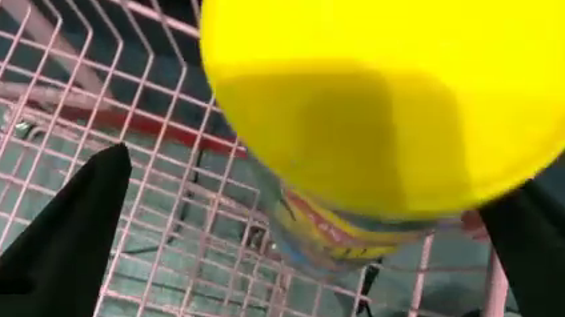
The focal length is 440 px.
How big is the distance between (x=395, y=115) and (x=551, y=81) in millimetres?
27

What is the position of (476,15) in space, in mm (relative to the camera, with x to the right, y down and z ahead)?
(34, -25, 77)

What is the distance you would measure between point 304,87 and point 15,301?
0.212 ft

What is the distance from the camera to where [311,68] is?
0.075 metres

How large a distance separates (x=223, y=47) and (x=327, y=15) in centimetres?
1.9

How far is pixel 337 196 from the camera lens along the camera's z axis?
0.075 m

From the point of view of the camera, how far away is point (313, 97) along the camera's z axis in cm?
7.5

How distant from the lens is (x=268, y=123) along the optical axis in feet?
0.248

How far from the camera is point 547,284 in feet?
0.306

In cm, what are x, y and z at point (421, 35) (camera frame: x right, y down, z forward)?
(2.4, -2.1, 7.6)

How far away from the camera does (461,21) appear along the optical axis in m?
0.077

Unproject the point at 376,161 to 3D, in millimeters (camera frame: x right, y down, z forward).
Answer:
(16, 1, 74)

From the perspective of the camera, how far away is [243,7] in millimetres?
79

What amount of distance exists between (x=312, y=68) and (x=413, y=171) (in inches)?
0.97

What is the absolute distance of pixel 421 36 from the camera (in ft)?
0.249

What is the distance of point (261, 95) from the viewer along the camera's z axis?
76mm
